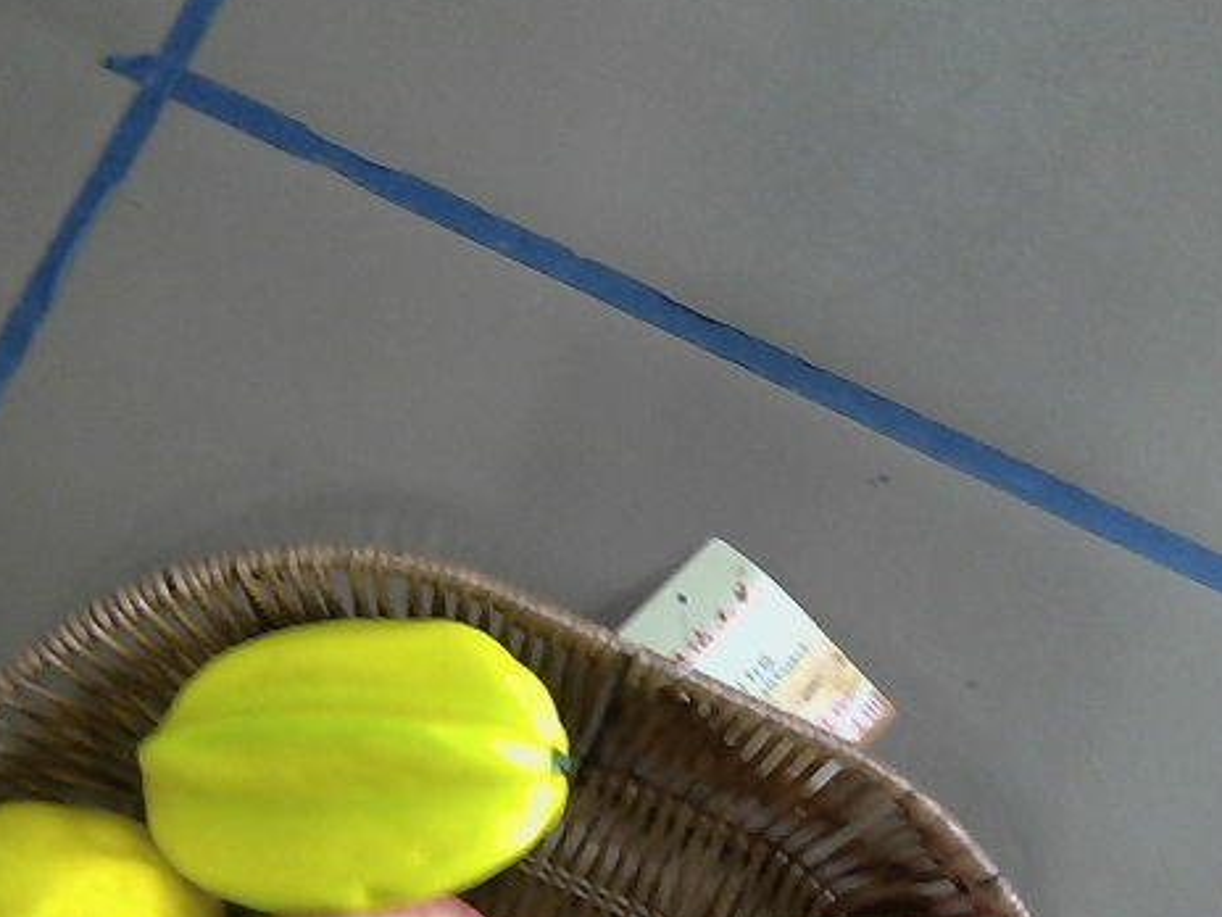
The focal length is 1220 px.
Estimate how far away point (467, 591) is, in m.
0.30
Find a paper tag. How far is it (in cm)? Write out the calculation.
Pixel: (720, 617)
Opposite edges: (664, 584), (871, 683)
Apparent size = √((871 − 664)² + (683 − 584)²) = 229 px
True size ≈ 6.5 cm
Distance from the camera = focal length × true size / apparent size = 1220 × 6.5 / 229 = 34.6 cm
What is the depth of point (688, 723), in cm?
31.0
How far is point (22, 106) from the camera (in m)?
0.36
